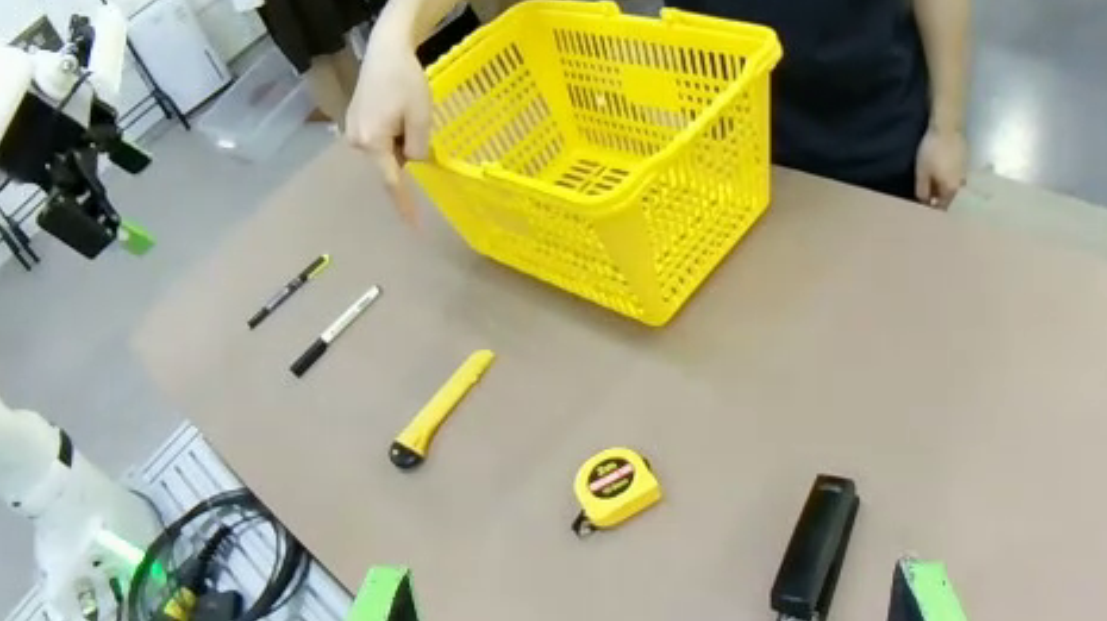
1. Which one is more distant from the lens: the tape measure or the marker at <322, 341>?
the marker
2. Any idea how wide the tape measure is?
~6.1 cm
3. Between the basket and the black stapler, which is further from where the shot was taken?
the basket
